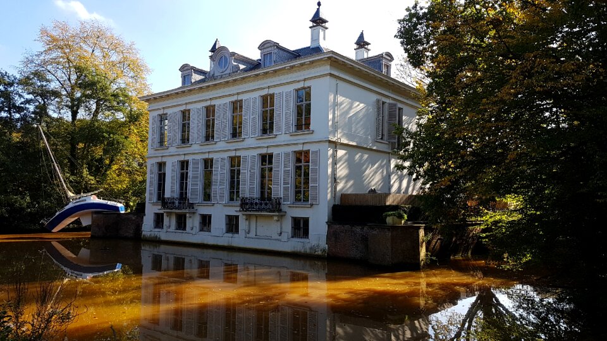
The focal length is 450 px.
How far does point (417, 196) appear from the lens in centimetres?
1289

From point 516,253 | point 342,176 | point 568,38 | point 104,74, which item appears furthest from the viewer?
point 104,74

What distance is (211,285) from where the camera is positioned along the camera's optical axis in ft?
39.0

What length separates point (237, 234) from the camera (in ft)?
70.9

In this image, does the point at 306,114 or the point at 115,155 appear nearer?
the point at 306,114

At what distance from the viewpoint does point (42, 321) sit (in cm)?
566

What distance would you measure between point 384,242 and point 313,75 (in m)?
7.88

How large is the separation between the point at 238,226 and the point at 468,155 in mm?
13633

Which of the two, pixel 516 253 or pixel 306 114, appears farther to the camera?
pixel 306 114

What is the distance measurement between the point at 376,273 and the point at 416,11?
845 centimetres

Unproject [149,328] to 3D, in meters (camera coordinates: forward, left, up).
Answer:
(7.68, 2.60, -2.67)

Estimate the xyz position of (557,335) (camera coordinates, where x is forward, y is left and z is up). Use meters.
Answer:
(7.48, -4.18, -2.72)

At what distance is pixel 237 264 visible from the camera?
16.1 meters

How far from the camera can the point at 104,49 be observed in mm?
33156

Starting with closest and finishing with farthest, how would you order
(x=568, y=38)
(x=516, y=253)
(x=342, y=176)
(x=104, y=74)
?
(x=568, y=38) < (x=516, y=253) < (x=342, y=176) < (x=104, y=74)

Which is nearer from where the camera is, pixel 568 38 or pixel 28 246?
pixel 568 38

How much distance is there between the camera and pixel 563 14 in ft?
25.2

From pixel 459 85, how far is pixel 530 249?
12.6ft

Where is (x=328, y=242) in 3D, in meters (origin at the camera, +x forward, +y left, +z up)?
(18.03, -0.99, -2.84)

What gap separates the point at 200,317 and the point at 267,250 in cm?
1166

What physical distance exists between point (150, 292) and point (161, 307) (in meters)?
1.81

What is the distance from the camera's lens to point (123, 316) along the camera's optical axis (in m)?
8.46

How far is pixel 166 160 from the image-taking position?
85.4ft
